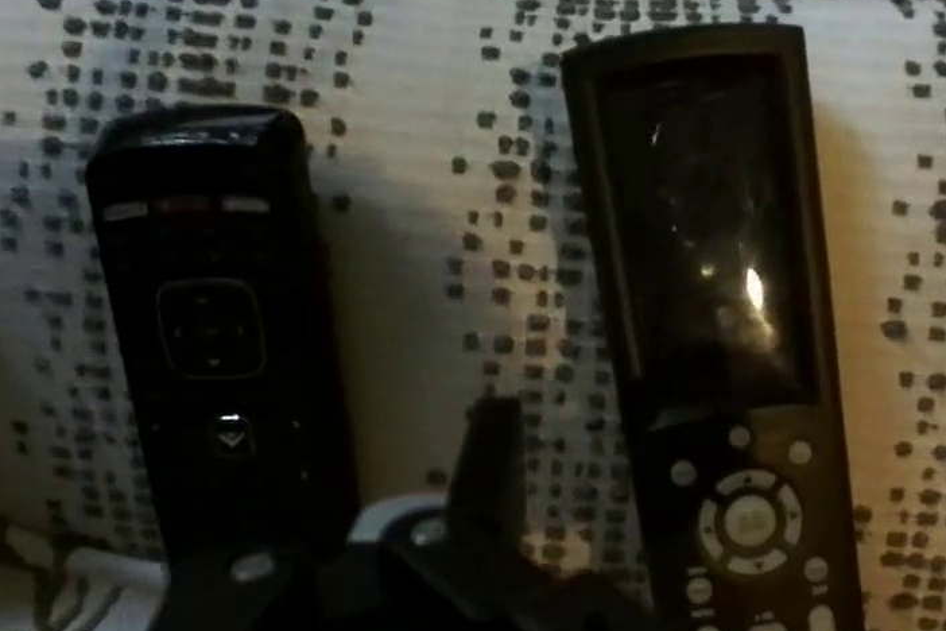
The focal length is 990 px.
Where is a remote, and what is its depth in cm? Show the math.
Location: (689, 104)
Endpoints: (609, 354), (832, 329)
Size in the image = √((832 − 609)² + (354 − 329)²) = 224 px
Real size ≈ 5.6 cm
Distance from the camera = focal length × real size ÷ size in the image = 990 × 5.6 ÷ 224 = 24.8 cm
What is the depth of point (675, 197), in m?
0.247
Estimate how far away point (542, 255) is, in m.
0.265
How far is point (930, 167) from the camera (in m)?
0.268
